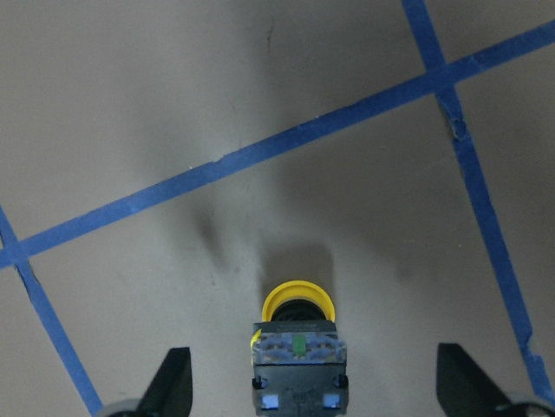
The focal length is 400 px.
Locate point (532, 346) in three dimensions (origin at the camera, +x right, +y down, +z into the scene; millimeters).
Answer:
(138, 74, 218)

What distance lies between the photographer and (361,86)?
0.199 m

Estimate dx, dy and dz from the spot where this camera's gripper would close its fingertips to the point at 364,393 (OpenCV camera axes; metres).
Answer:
(0.035, 0.045, 0.065)

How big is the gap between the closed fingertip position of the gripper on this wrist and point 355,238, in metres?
0.072

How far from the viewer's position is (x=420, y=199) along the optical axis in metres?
0.207

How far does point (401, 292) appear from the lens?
21.5 centimetres

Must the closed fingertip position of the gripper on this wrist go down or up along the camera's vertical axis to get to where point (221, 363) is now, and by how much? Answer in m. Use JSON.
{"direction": "down", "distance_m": 0.028}

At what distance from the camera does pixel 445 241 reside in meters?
0.210

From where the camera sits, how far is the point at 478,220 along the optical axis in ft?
0.683

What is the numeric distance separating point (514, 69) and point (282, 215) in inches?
5.32

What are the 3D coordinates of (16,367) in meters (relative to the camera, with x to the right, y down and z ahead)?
(-0.150, 0.090, 0.228)

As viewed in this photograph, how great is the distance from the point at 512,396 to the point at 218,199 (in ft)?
0.638

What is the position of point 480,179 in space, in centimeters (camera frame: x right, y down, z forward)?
(10.2, -1.6, 20.5)

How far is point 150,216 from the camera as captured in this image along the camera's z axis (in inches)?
8.39

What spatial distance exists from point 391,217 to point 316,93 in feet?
0.244

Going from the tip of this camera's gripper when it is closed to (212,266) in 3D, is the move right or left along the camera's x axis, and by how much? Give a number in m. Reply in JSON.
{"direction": "left", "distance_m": 0.048}

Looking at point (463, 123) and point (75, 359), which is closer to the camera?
point (463, 123)

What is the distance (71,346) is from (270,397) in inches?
5.38

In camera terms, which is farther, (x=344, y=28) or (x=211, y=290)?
(x=211, y=290)

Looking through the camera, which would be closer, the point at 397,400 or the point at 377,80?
the point at 377,80

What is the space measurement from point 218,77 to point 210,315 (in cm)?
12.6

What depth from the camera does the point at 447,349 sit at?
138mm

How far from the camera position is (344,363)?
0.151 meters

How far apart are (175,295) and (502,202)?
17.9 cm

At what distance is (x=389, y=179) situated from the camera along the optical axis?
0.676 feet
